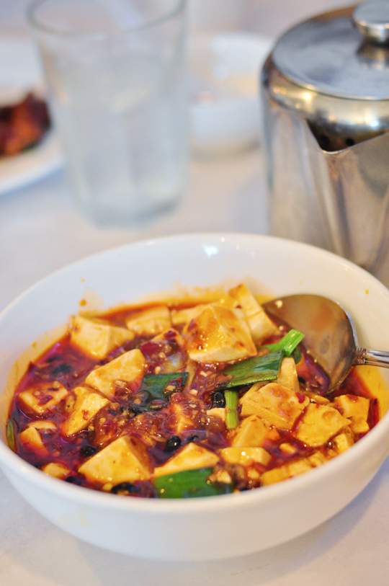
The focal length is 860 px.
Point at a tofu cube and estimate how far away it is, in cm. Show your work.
Pixel: (118, 463)
Edge pixels: (79, 472), (148, 455)
Span in pixels = √((148 − 79)² + (472 − 455)²) = 71 px
True span ≈ 2.8 cm
Distance from the camera = focal length × true span / span in pixels = 860 × 2.8 / 71 = 33.9 cm
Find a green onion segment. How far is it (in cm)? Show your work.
Pixel: (189, 484)
Edge pixels: (153, 484), (230, 484)
Span in pixels = 230 − 153 = 77 px
True span ≈ 3.0 cm
Distance from the camera = focal length × true span / span in pixels = 860 × 3.0 / 77 = 33.5 cm
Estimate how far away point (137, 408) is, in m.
0.383
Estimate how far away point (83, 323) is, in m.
0.426
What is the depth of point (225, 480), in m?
0.337
